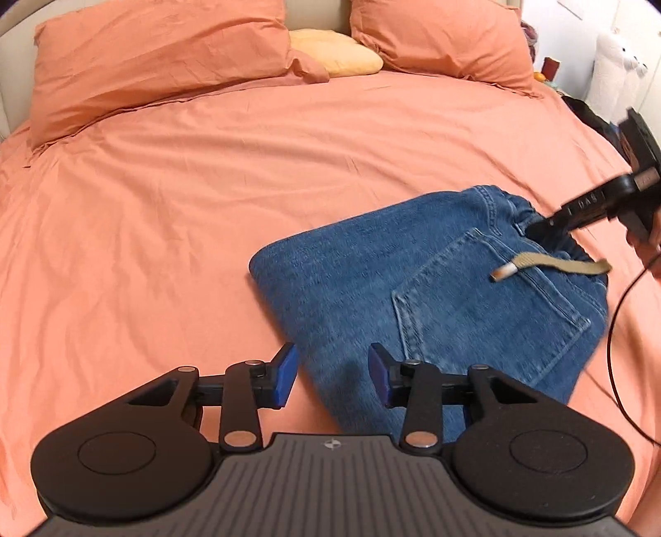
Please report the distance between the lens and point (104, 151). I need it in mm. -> 391 mm
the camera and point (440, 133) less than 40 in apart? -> yes
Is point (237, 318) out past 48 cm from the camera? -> no
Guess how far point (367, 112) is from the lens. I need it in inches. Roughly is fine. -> 18 in
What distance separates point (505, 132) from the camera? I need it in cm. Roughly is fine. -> 49 cm
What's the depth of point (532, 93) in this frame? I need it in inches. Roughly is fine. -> 29 in
